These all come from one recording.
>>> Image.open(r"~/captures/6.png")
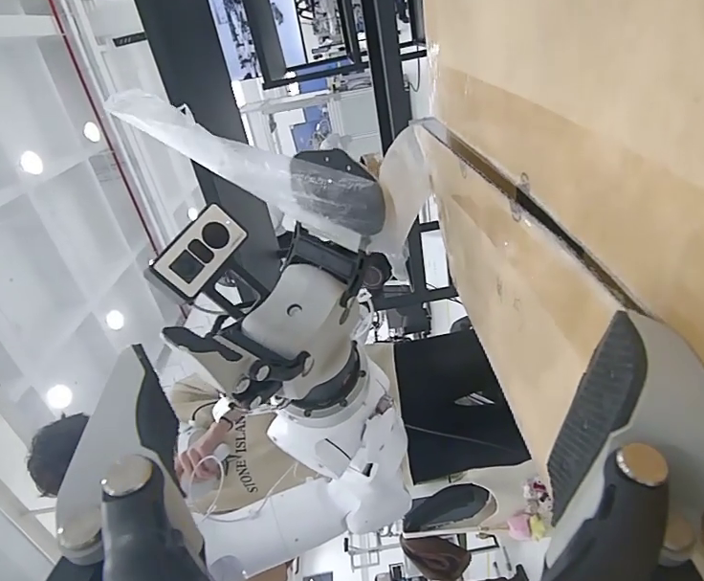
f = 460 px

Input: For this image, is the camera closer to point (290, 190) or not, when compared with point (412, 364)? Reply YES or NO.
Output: YES
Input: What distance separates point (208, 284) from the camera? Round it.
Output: 12 inches
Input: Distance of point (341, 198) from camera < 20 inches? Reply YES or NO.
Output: YES
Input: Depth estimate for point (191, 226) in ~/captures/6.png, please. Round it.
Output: 12 inches
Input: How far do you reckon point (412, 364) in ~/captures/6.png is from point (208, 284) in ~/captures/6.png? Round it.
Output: 27 inches
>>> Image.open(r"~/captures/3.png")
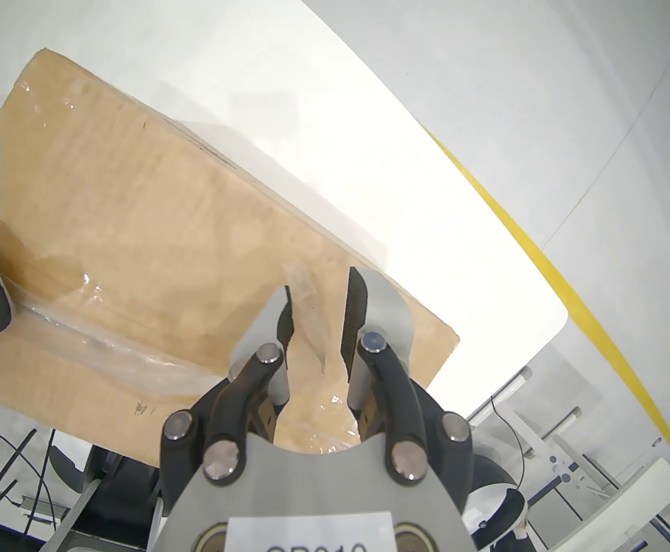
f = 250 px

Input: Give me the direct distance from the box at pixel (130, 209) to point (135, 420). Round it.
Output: 6 inches
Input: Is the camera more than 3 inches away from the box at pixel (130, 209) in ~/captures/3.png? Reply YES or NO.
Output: YES
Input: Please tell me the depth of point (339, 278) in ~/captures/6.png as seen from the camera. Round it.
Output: 10 inches
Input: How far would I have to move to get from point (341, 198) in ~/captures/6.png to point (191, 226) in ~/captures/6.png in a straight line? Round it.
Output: 5 inches
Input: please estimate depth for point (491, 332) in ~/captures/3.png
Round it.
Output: 16 inches
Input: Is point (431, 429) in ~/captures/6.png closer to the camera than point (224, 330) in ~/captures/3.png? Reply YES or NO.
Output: NO
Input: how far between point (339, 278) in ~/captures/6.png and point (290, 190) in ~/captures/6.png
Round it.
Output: 2 inches
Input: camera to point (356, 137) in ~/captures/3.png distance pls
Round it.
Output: 11 inches
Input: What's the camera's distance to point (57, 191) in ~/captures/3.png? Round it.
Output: 5 inches
